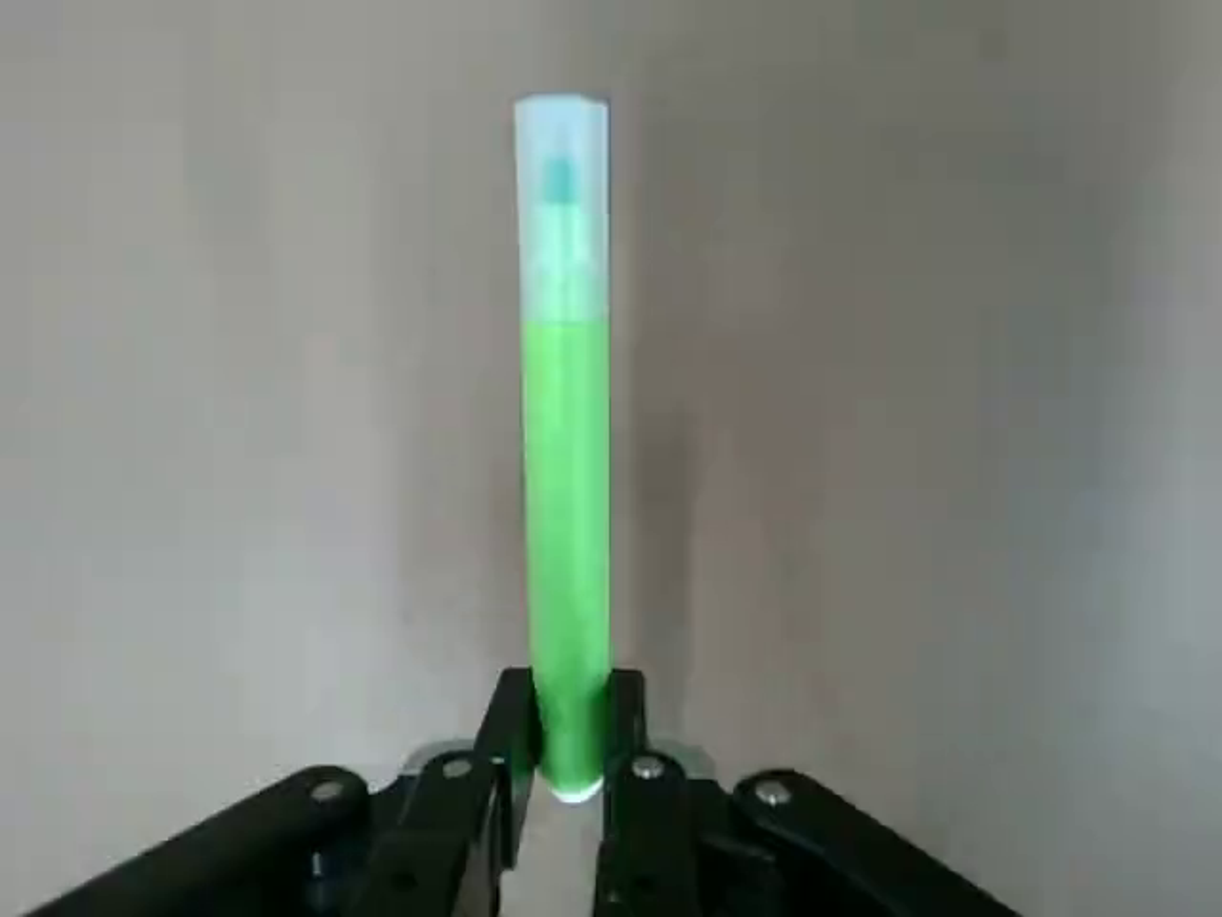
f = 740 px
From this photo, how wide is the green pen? About 15 millimeters, judging by the image.
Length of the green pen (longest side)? around 126 millimeters
